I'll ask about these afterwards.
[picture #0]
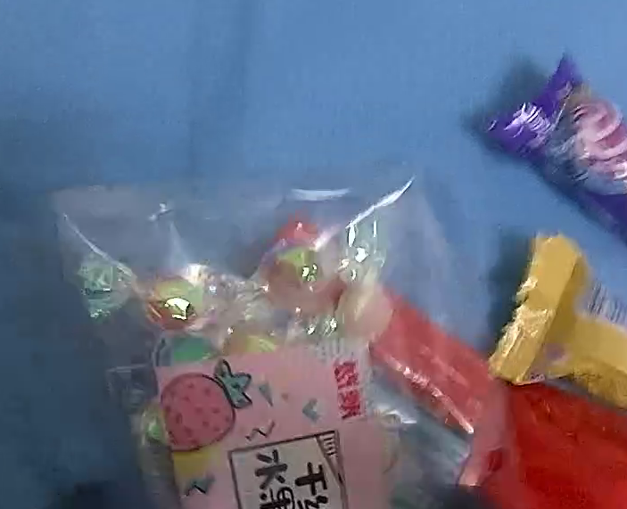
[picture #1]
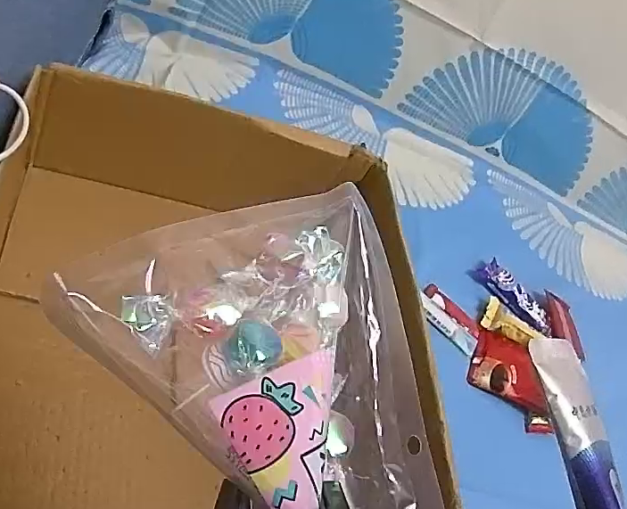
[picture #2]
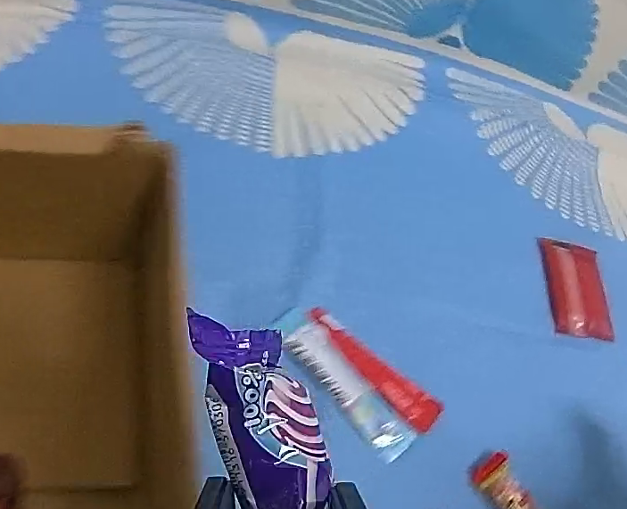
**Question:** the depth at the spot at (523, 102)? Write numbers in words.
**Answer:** five hundred seventy-eight millimetres

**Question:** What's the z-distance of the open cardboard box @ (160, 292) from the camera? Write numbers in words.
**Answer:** two hundred seventy-eight millimetres

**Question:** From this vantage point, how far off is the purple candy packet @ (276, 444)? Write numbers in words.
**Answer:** one hundred thirty-eight millimetres

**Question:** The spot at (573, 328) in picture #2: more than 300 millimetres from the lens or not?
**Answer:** yep

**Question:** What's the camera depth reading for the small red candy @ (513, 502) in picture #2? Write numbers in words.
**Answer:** three hundred sixty-nine millimetres

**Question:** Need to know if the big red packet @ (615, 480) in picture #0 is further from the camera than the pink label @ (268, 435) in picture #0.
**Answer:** yep

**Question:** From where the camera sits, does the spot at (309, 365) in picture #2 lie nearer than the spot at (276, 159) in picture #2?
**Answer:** yep

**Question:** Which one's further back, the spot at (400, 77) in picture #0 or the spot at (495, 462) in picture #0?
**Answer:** the spot at (400, 77) in picture #0

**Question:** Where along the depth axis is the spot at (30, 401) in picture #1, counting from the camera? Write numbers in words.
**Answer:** three hundred seventy-six millimetres

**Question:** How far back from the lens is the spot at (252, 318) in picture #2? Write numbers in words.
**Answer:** four hundred two millimetres

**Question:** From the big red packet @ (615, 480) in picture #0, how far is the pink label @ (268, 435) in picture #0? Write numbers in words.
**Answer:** ninety-four millimetres

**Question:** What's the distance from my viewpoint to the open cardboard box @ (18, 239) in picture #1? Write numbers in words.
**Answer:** four hundred forty-eight millimetres

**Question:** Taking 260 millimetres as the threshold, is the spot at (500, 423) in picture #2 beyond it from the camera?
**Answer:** yep

